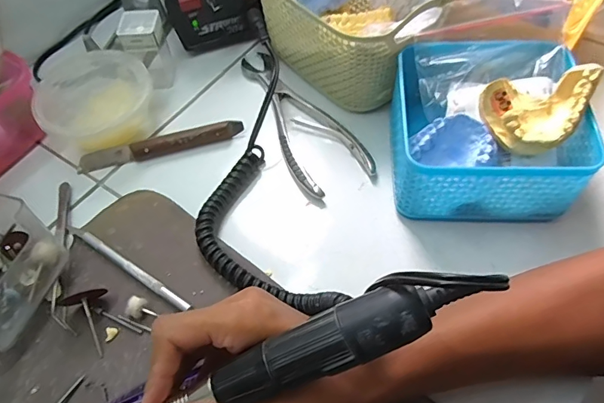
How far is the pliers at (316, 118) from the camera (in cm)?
41.0
